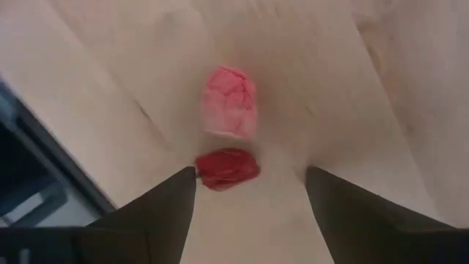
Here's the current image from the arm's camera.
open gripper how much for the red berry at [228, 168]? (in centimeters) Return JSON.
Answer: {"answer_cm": 1.8}
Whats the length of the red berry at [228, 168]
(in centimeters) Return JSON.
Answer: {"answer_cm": 2.8}
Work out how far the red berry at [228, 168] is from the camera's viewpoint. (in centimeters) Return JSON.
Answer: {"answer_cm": 10.9}
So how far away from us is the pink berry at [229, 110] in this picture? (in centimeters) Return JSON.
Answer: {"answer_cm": 9.4}
